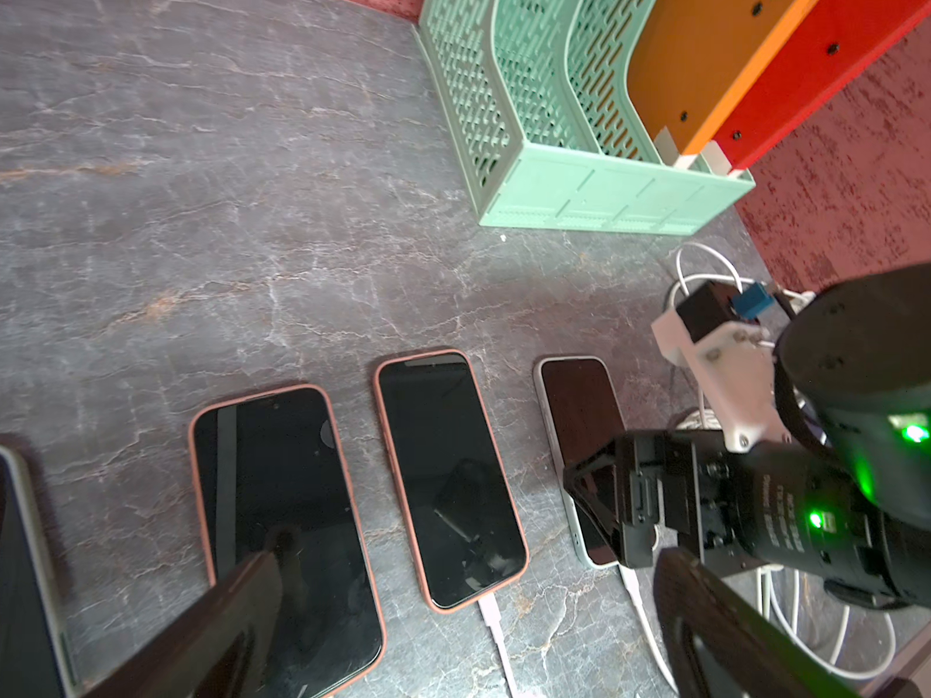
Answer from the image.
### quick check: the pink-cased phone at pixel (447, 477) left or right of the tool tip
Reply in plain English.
Relative to my fingers, the pink-cased phone at pixel (447, 477) is on my left.

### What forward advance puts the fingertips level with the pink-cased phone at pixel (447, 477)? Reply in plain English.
To be level with the pink-cased phone at pixel (447, 477), the gripper must still advance 135 mm.

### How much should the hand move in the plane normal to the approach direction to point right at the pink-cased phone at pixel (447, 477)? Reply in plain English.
Aligning the claw with the pink-cased phone at pixel (447, 477) in the gripper frame takes 13 mm left and 104 mm down.

